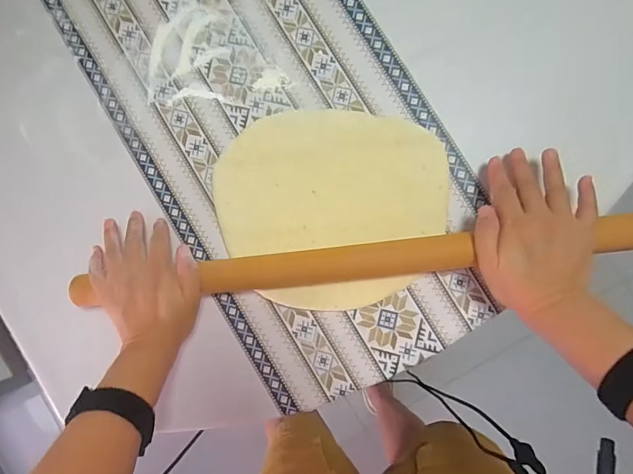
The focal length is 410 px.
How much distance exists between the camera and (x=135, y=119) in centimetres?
43.8

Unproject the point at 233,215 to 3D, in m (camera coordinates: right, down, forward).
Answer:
(-0.088, -0.022, 0.426)

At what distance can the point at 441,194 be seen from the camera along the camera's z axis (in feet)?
1.39

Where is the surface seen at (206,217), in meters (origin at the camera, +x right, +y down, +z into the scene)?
(-0.120, -0.021, 0.435)

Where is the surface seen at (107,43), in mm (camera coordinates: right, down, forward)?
(-234, -217, 440)

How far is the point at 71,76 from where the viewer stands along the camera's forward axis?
0.44 metres

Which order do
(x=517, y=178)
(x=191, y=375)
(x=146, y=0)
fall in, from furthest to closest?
1. (x=191, y=375)
2. (x=146, y=0)
3. (x=517, y=178)

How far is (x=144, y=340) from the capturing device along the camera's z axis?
371 millimetres

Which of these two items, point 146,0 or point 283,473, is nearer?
point 146,0

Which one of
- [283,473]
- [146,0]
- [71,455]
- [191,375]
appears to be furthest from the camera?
[191,375]

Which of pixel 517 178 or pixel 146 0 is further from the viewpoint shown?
pixel 146 0

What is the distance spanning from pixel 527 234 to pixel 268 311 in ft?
0.83

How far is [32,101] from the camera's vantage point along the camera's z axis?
438 millimetres

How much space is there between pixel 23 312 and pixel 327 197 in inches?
14.33

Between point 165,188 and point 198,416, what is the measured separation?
1.24 meters

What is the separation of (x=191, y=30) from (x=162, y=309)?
0.30 metres

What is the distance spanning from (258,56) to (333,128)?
0.12m

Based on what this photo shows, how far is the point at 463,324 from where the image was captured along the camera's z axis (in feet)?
1.40

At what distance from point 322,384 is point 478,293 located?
18.5cm

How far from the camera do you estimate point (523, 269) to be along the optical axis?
1.206ft

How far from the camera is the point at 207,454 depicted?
4.623 feet

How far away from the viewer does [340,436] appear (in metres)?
1.13

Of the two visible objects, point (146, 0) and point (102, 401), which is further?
point (146, 0)
